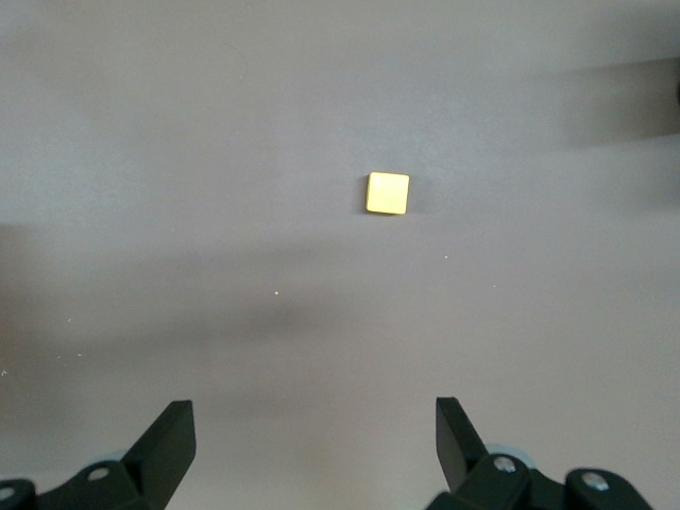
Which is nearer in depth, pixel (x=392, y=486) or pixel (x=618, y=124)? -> Pixel (x=618, y=124)
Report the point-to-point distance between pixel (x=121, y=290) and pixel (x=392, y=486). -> 50.8 centimeters
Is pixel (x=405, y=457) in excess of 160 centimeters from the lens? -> No
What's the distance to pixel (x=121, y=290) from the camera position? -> 59.7 centimeters
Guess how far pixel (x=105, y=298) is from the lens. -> 59.9 centimeters
